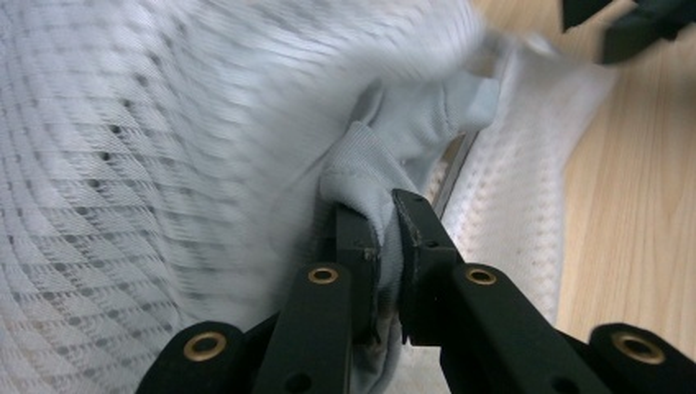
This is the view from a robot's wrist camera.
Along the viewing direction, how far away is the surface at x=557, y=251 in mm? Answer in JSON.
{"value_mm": 160}
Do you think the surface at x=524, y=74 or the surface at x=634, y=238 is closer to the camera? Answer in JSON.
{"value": "surface at x=634, y=238"}
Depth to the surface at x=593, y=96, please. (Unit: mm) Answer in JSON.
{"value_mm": 214}
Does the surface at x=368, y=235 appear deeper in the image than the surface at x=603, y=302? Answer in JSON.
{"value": false}
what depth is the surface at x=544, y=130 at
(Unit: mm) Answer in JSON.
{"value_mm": 192}
